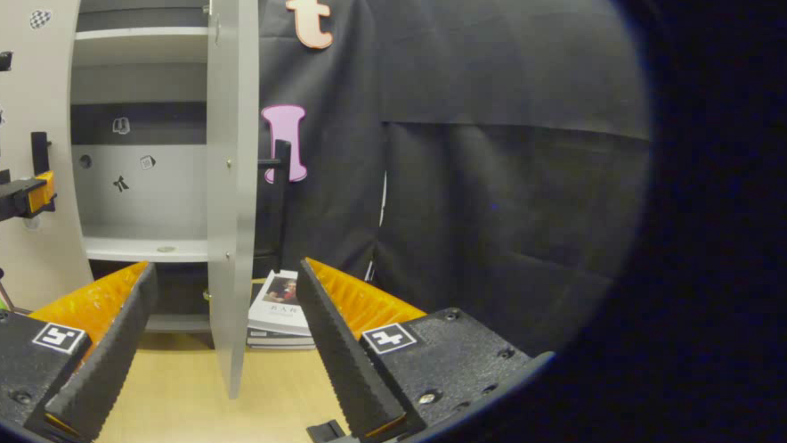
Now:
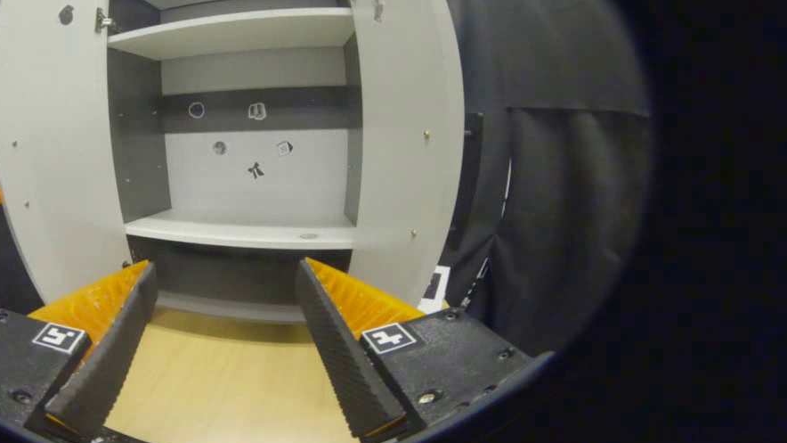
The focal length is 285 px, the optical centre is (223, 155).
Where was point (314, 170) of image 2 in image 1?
[175, 184]
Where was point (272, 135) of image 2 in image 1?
[136, 150]
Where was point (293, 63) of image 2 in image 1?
[159, 78]
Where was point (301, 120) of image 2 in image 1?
[163, 135]
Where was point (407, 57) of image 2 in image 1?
[227, 83]
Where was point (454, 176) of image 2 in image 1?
[252, 205]
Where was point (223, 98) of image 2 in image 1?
[90, 111]
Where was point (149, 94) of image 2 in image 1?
hidden
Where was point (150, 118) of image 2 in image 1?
hidden
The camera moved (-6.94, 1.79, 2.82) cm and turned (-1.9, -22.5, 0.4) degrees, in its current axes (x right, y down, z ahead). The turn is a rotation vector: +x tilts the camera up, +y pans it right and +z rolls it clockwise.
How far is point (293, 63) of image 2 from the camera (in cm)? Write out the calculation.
Match in image 1: (159, 78)
Lens distortion: too large to triangulate
Depth ≈ 72.1 cm
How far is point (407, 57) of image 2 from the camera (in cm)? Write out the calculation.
Match in image 1: (227, 83)
Lens distortion: too large to triangulate
Depth ≈ 21.9 cm
